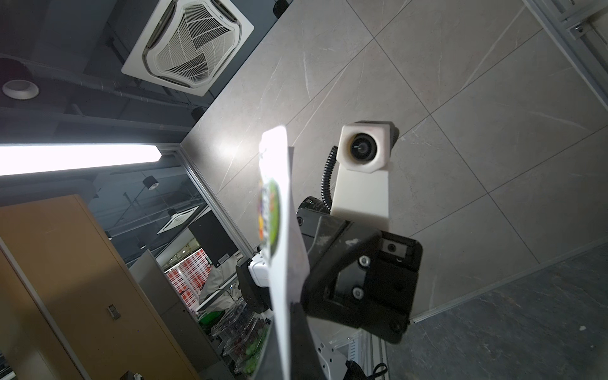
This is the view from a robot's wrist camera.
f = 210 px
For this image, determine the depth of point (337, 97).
0.638 meters
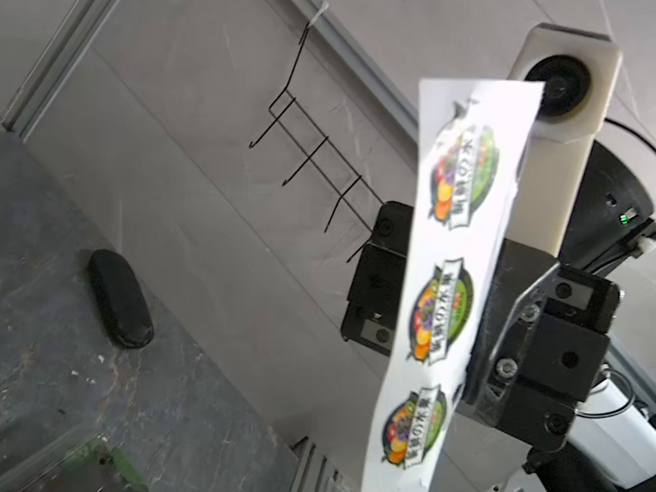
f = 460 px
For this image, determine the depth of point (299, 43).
0.718 meters
